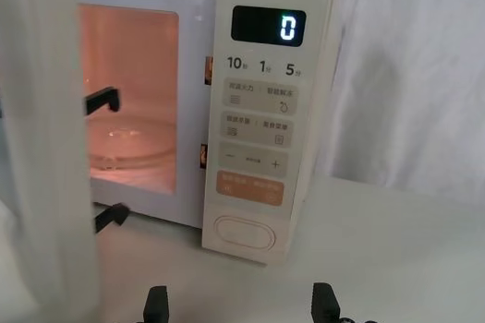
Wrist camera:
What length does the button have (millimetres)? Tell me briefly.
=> Around 57 millimeters long.
